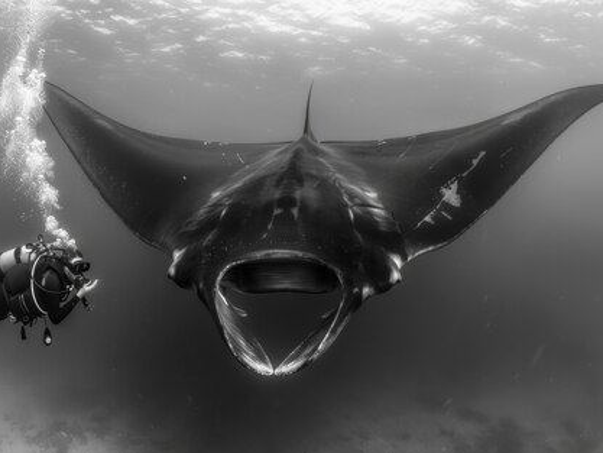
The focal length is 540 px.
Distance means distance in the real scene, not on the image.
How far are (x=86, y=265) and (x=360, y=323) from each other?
20.7 metres

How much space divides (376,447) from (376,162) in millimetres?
14411

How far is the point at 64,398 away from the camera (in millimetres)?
20197

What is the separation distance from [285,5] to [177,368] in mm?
16270

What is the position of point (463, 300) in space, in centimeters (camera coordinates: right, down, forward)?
(1001, 458, 3448)

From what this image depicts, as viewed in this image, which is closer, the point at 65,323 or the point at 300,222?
the point at 300,222

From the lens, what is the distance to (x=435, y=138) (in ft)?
16.4

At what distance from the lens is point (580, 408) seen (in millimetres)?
21024

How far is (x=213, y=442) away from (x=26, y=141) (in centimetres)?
3466

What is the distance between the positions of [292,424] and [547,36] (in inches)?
853

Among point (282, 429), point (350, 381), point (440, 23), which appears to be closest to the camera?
point (282, 429)

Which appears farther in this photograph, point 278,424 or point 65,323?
point 65,323

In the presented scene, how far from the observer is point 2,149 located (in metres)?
54.6

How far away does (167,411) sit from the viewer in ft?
61.6

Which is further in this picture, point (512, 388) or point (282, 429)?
point (512, 388)

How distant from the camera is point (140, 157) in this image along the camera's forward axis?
4.77 m

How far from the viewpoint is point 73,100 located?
18.2ft

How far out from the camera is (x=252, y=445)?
55.3 feet

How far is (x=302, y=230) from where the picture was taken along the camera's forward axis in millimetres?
3014

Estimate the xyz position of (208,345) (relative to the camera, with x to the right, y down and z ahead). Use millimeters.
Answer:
(-3825, 4891, 22279)

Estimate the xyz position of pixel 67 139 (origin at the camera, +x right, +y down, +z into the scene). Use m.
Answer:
(-2.08, -0.77, 4.72)

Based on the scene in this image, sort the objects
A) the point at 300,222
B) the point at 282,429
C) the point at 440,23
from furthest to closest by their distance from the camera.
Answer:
the point at 440,23 → the point at 282,429 → the point at 300,222

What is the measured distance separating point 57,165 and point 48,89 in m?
60.8
